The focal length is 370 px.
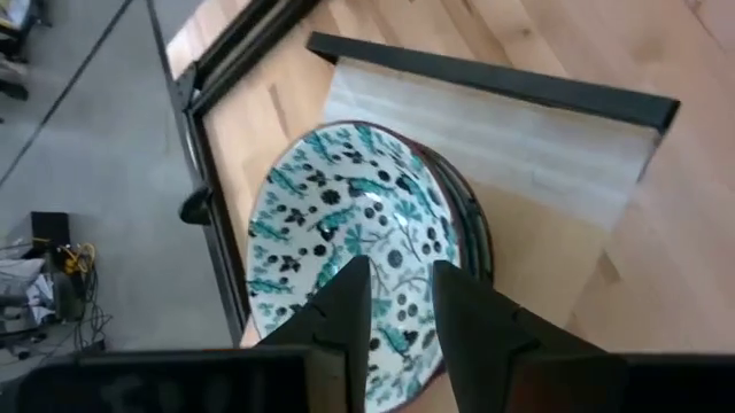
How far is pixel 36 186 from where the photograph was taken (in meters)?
3.050

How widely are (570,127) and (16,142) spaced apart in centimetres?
441.6

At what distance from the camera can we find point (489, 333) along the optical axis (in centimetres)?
6.7

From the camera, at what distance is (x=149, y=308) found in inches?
81.89

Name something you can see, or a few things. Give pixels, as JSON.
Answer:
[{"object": "stacked patterned bowls", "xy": [351, 252]}]

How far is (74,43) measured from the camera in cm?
276.9

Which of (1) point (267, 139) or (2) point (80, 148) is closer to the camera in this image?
(1) point (267, 139)

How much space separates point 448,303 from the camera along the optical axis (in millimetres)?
87

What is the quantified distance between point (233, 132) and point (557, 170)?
1.554 ft

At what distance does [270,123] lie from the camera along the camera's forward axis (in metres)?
0.508

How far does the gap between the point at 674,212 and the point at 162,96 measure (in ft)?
8.070

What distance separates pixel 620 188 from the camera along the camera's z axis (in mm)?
174

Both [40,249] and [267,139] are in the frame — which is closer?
[267,139]

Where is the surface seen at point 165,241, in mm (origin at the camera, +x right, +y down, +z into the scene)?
(-1130, 172, 2039)

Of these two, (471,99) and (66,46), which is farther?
(66,46)

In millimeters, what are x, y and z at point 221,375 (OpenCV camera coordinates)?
(-14, 16, 36)

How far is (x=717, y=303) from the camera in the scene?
26.3 centimetres

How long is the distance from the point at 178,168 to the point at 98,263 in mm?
1034
